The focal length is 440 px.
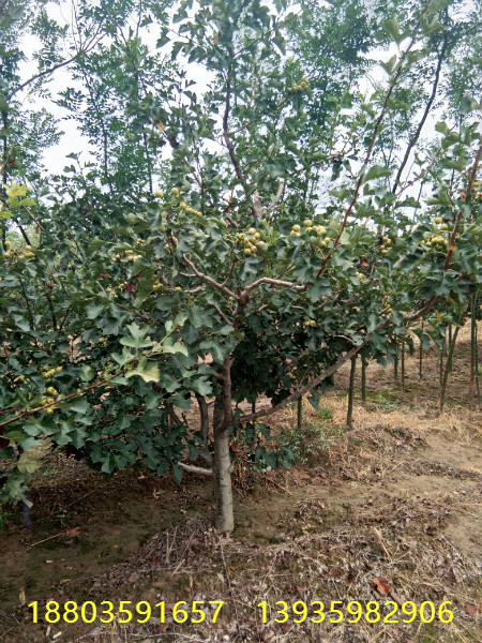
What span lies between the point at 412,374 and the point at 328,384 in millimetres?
5729

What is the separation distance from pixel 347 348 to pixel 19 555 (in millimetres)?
2461

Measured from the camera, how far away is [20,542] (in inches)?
117

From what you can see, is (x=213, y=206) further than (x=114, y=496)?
No

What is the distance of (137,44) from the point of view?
2.87m

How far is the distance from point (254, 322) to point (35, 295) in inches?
49.3

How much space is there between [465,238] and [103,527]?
2.92 meters

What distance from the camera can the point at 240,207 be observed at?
2844 millimetres

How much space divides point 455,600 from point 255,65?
3.36 m

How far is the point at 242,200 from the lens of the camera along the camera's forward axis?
2809 millimetres

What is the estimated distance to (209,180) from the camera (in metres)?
2.47

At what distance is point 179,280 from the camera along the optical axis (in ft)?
6.71

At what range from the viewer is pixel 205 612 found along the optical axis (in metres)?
2.28

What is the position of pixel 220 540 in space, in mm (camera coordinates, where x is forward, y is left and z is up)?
(2775, 131, -1370)

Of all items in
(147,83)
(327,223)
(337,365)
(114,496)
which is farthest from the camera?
(114,496)

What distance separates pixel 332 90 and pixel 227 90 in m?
1.95

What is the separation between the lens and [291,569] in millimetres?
2545

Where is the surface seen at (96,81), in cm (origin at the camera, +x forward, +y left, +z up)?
(411, 133, 221)

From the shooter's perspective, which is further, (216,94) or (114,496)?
(114,496)

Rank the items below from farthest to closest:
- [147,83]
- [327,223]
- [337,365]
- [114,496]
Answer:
[114,496] → [147,83] → [337,365] → [327,223]

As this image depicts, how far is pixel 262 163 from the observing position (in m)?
2.72

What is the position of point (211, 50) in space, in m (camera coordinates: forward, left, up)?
(2.62, 0.17, 1.60)
